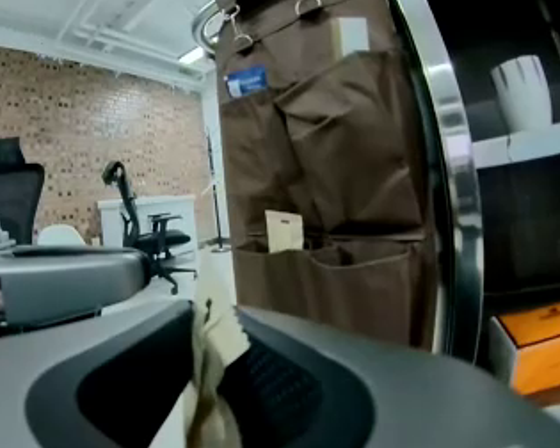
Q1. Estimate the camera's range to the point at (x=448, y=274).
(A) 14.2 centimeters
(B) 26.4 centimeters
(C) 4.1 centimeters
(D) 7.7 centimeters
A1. (B)

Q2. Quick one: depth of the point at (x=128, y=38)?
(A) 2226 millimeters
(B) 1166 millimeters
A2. (A)

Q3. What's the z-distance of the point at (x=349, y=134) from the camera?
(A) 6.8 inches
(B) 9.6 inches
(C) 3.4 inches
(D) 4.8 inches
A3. (B)

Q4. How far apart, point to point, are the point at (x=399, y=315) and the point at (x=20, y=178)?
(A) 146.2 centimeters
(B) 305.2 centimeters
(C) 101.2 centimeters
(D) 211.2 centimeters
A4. (A)

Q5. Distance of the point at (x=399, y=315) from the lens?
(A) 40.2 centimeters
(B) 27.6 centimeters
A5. (B)

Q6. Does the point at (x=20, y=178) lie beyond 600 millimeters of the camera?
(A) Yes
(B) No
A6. (A)

